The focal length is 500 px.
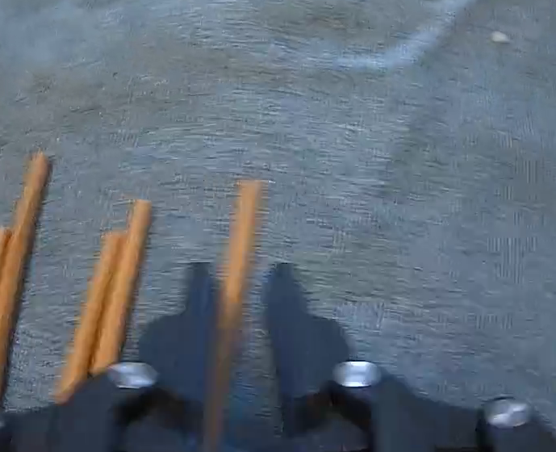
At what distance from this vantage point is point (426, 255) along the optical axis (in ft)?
0.443

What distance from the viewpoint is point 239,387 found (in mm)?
124

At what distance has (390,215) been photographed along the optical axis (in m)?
0.138

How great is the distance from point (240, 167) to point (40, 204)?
0.062 metres

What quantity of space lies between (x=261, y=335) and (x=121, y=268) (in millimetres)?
41

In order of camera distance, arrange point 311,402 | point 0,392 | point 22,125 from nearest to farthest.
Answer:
point 311,402, point 0,392, point 22,125

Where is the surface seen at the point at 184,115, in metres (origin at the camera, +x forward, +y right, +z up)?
(0.146, -0.028, 0.034)

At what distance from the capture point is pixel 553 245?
0.446 feet

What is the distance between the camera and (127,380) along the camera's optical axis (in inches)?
3.13

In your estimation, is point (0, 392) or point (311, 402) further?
point (0, 392)

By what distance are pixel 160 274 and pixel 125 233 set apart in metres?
0.016

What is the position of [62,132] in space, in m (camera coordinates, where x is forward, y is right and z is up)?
(0.144, -0.068, 0.028)

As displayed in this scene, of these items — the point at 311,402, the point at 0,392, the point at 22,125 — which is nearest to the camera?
the point at 311,402

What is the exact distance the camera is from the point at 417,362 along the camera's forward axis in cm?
12.7

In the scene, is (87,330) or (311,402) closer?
(311,402)

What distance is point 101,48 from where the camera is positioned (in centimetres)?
15.3

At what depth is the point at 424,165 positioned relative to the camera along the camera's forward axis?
14.3cm

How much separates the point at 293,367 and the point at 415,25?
0.126 m

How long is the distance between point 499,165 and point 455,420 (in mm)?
92

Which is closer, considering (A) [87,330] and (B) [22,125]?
(A) [87,330]

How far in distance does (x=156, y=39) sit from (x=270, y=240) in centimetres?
7.9

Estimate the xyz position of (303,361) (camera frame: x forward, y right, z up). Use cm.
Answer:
(9.0, 0.5, -2.5)

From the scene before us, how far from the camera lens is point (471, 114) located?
0.485 feet
